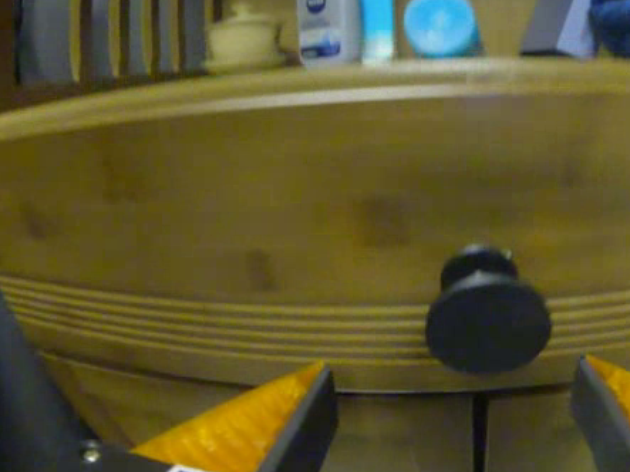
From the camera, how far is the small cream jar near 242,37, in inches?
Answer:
15.3 inches
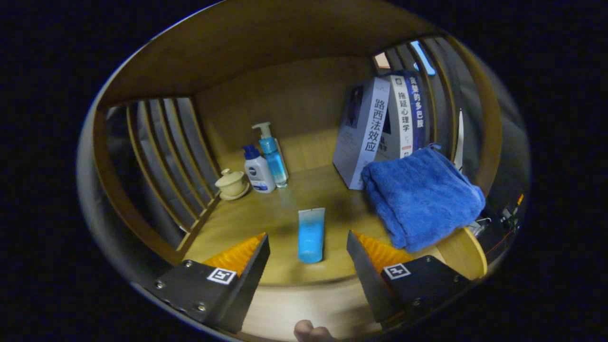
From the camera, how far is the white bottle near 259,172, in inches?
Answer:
12.8 inches
